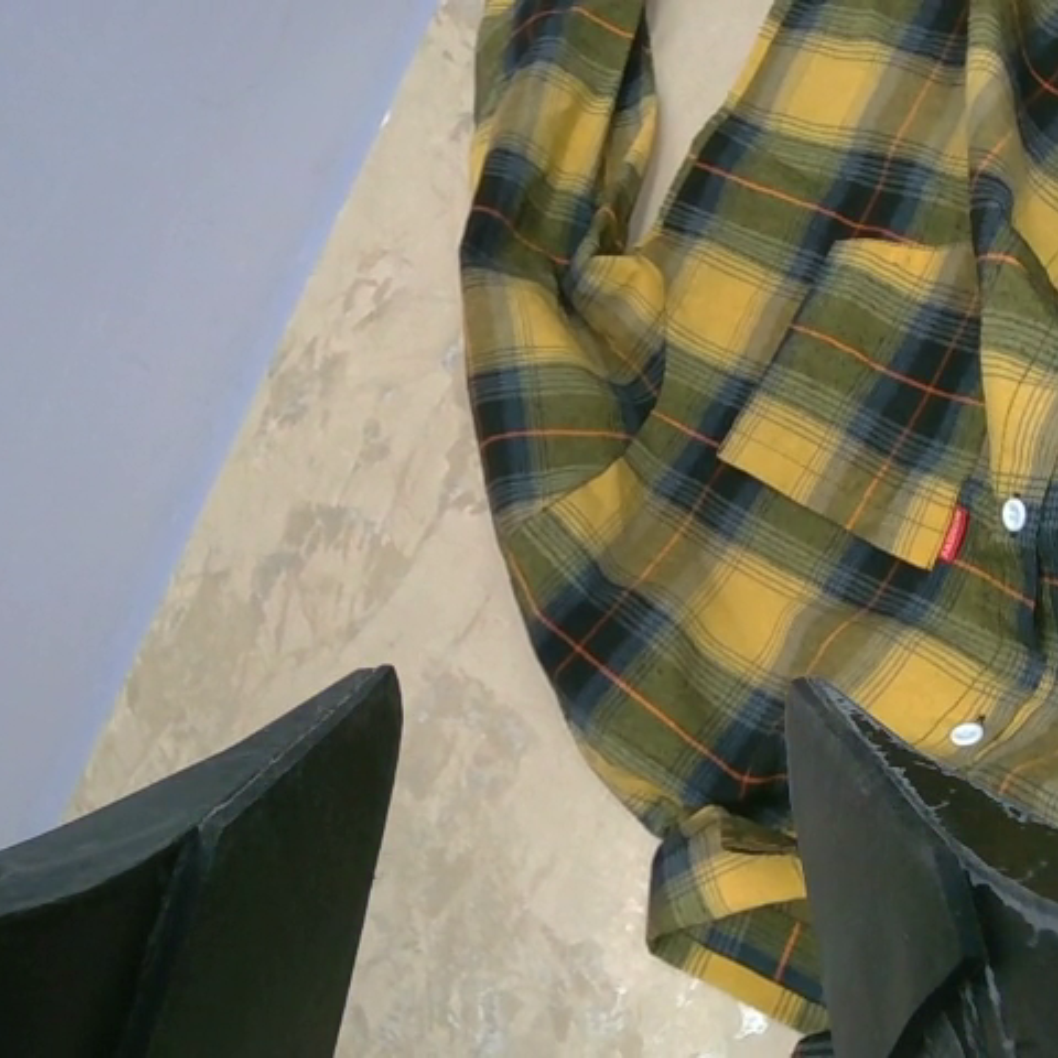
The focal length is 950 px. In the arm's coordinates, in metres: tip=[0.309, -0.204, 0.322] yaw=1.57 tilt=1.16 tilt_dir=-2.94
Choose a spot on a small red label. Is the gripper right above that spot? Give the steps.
Small red label: pixel (959, 516)
Spot straight below the gripper: (914, 764)
Offset right in the picture ≈ 0.030 m
Offset up in the picture ≈ 0.104 m
Picture right, in the arm's axes = (cos(yaw), sin(yaw)) = (cos(1.57), sin(1.57)) = (0.001, 1.000)
Picture up, in the arm's axes = (-sin(yaw), cos(yaw)) = (-1.000, 0.001)
Move = offset right * picture right + offset up * picture up = 0.030 * (0.001, 1.000) + 0.104 * (-1.000, 0.001) = (-0.104, 0.030) m
New position = tip + move = (0.309, -0.204) + (-0.104, 0.030) = (0.205, -0.174) m
Length of the move = sqrt((-0.104)^2 + 0.030^2) = 0.108 m
Lined up (within 0.02 m)? 0.108 >= 0.02, so no
